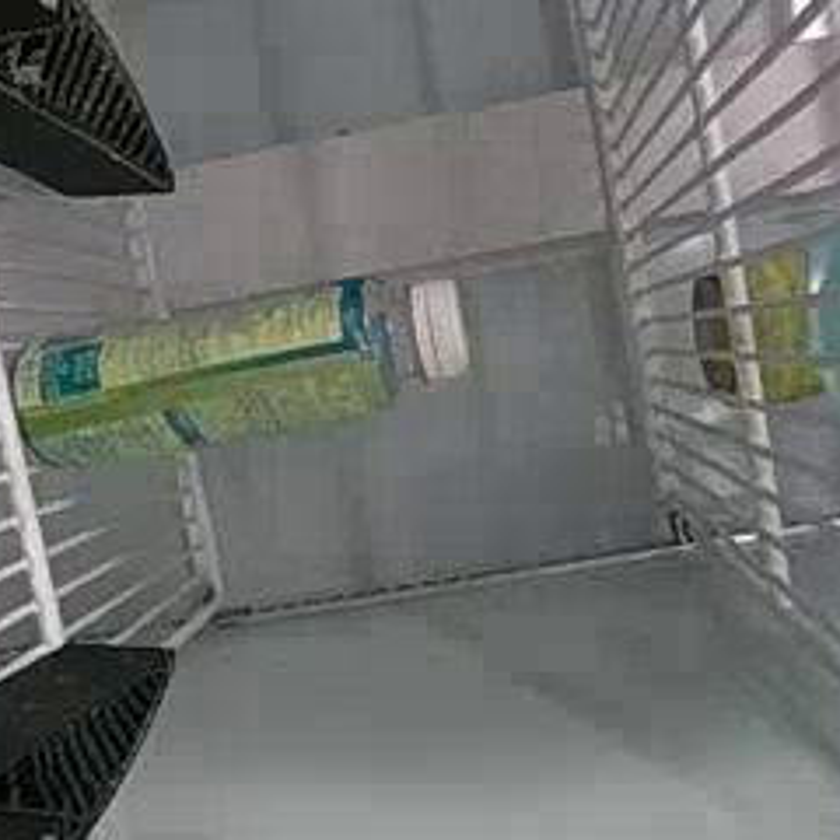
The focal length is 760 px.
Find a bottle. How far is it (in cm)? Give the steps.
Pixel: (285, 362)
Opposite edges: (18, 415), (464, 328)
Size in pixels = sqrt((464 - 18)^2 + (415 - 328)^2) = 454 px
Actual size: about 17.9 cm
Depth = focal length * actual size / size in pixels = 760 * 17.9 / 454 = 30.0 cm
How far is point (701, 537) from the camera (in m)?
0.412
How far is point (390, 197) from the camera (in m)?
0.450
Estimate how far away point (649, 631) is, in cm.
33.3
